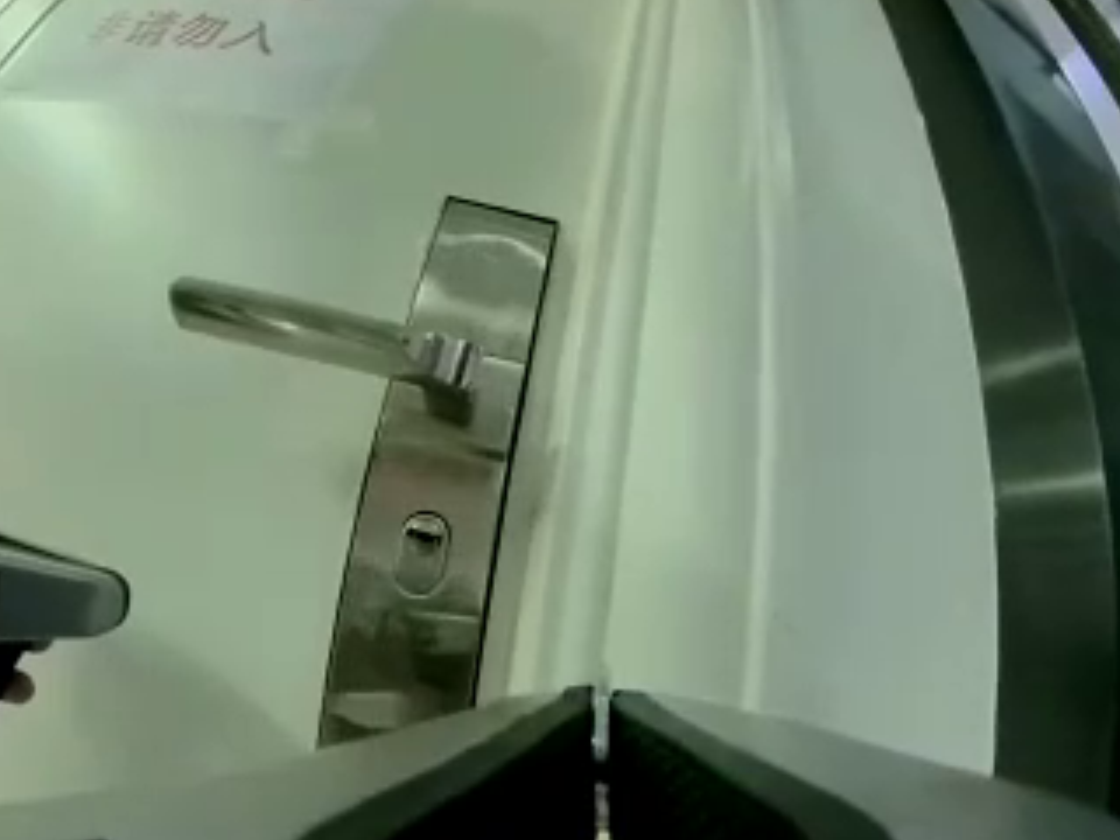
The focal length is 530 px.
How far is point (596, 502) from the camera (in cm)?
23.7
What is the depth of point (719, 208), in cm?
28.7
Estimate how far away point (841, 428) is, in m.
0.284
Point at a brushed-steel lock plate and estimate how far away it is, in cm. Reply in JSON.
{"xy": [407, 628], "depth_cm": 22.4}
